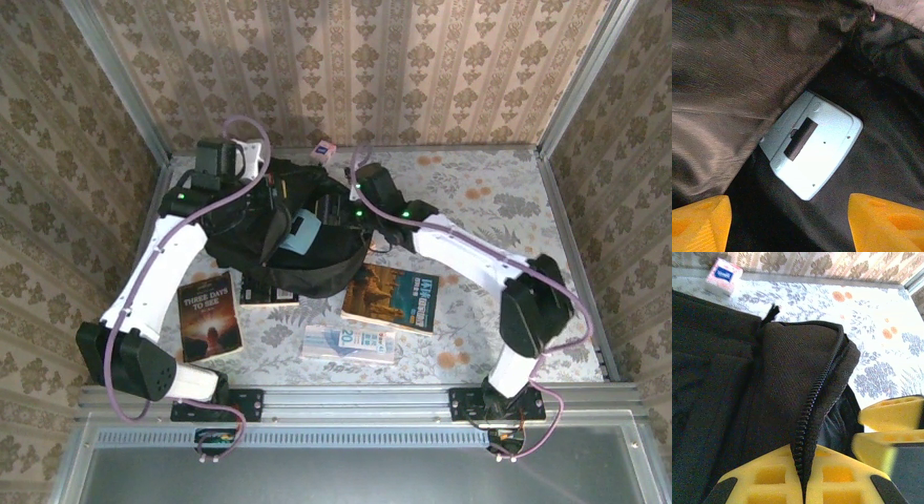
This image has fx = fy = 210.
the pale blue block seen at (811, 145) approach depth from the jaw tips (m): 0.137
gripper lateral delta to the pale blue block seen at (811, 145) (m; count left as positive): -0.029
